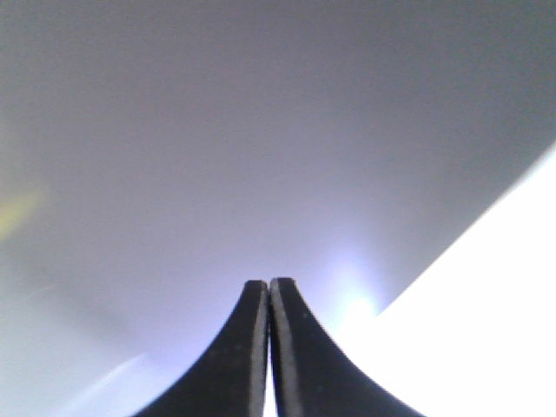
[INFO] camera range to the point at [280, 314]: 0.101 m
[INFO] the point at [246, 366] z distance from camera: 0.081 m
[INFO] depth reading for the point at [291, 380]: 0.076 m
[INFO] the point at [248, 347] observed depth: 0.087 m
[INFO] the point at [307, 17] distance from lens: 0.303 m
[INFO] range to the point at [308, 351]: 0.084 m
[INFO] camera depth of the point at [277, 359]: 0.087 m
